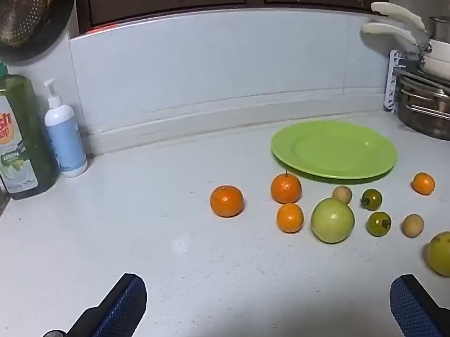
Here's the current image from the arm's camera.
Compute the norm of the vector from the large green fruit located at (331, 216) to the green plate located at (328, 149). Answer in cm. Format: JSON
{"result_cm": 23.5}
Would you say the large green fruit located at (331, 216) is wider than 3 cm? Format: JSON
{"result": true}
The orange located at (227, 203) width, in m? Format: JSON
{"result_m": 0.042}
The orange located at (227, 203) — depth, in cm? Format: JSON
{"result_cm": 35.8}
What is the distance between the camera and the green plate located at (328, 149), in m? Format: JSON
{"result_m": 0.516}
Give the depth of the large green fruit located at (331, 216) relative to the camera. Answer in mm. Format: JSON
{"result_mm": 309}
